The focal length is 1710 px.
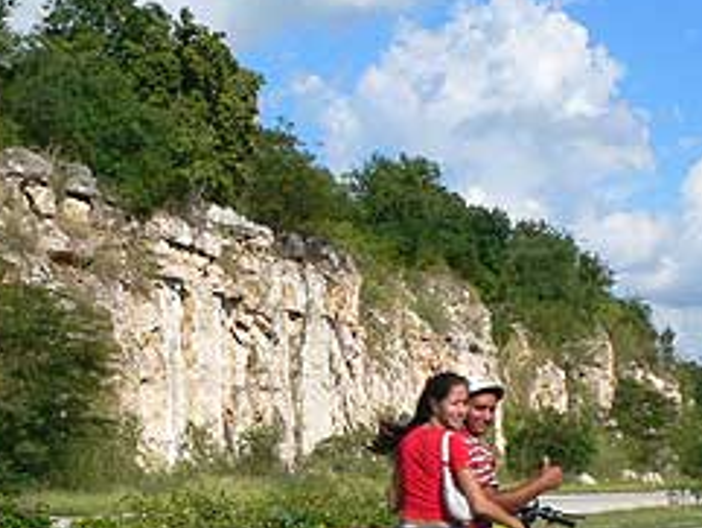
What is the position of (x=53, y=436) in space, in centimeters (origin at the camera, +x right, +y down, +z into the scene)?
(-792, 460, 4510)

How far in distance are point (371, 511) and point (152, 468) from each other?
28.0m

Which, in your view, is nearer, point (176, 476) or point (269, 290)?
point (176, 476)

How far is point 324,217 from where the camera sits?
71139mm

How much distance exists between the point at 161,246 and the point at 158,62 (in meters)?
9.87

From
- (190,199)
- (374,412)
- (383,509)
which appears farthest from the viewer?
(374,412)

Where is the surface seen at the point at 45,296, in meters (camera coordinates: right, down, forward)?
(-8.34, 0.88, 46.11)

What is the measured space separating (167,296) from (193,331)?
213 cm

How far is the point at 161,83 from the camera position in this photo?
209 ft

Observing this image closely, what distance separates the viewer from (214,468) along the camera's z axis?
2161 inches

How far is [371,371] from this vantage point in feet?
240

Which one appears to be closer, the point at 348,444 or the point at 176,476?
the point at 176,476

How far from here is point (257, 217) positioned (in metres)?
67.2

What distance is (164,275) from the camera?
5648cm

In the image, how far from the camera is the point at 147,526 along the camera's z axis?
67.8 feet

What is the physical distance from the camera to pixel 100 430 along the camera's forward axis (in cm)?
4673

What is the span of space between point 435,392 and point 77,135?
47.8 meters

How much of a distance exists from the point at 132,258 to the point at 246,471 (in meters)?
8.11

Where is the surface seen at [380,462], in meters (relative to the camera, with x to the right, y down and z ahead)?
(0.99, 6.86, 59.59)

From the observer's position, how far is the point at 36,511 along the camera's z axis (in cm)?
1985

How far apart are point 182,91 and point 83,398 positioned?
68.8ft

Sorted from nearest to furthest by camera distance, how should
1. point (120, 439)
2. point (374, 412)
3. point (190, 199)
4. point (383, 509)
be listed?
point (383, 509)
point (120, 439)
point (190, 199)
point (374, 412)
